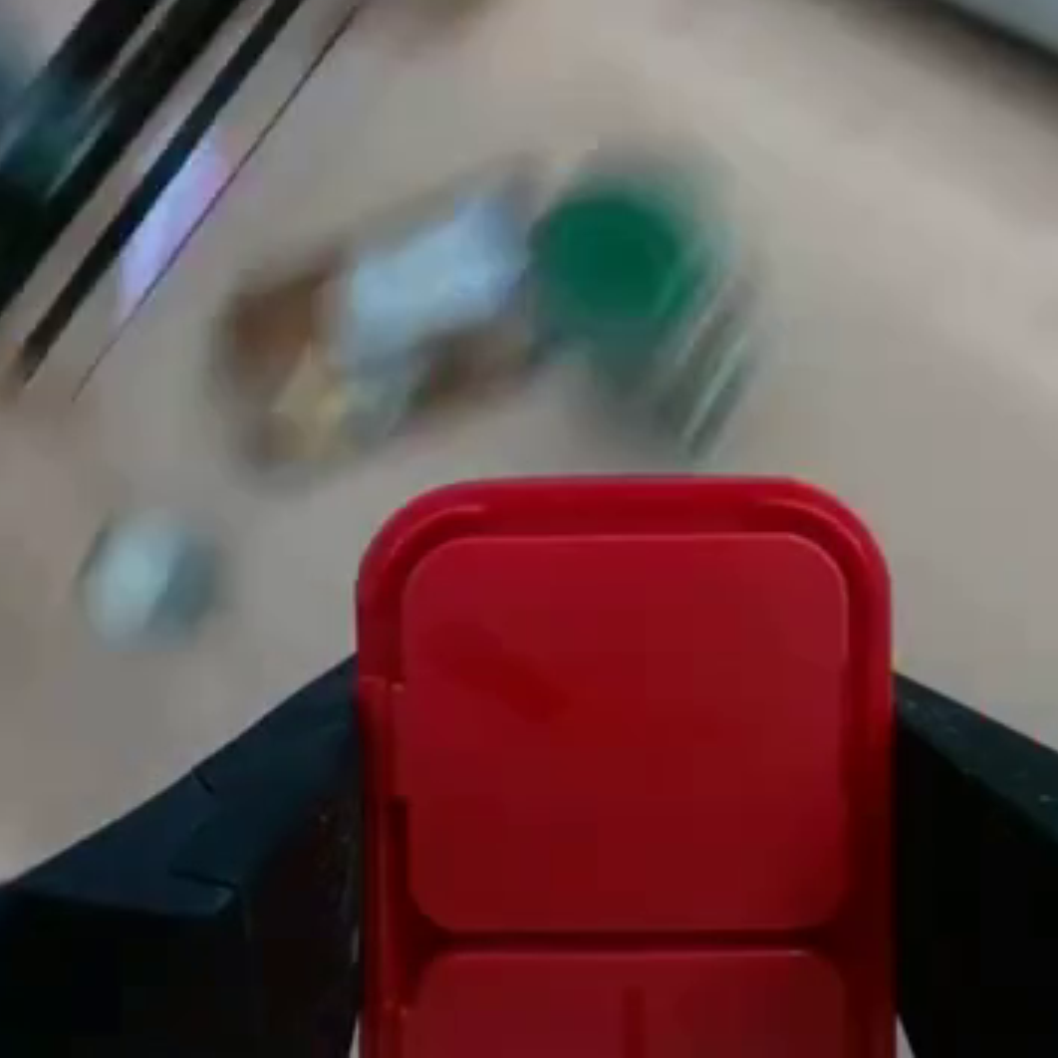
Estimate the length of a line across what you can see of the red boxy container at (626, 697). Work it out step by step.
Physical size: about 4.5 cm
Edges: (369, 768), (889, 768)
Apparent size = 889 - 369 = 520 px
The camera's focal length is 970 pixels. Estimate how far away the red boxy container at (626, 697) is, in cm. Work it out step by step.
Distance from the camera = focal length * physical size / apparent size = 970 * 4.5 / 520 = 8.4 cm
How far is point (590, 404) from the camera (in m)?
0.487
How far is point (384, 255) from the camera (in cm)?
35.0
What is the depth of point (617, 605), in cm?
8.2
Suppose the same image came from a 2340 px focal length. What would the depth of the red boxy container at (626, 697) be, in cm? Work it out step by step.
Distance from the camera = focal length * physical size / apparent size = 2340 * 4.5 / 520 = 20.2 cm
